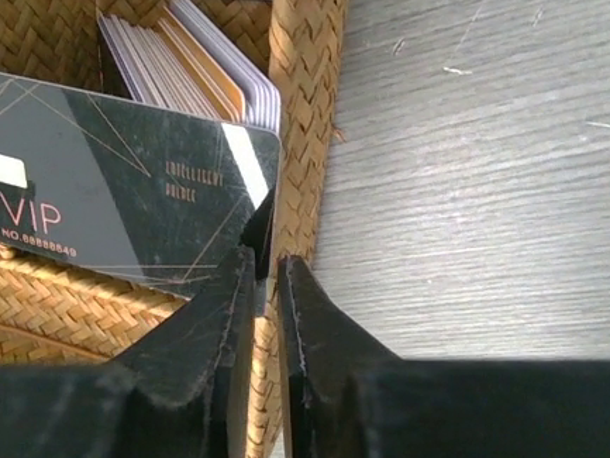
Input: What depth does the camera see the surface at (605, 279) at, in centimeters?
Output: Somewhere near 20.9 centimeters.
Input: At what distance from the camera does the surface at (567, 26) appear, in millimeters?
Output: 170 millimeters.
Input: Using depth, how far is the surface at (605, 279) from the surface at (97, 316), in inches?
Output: Looks like 8.3 inches.
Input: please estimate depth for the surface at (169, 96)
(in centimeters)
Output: Approximately 14.9 centimeters.
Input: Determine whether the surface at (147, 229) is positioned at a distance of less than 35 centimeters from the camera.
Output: Yes
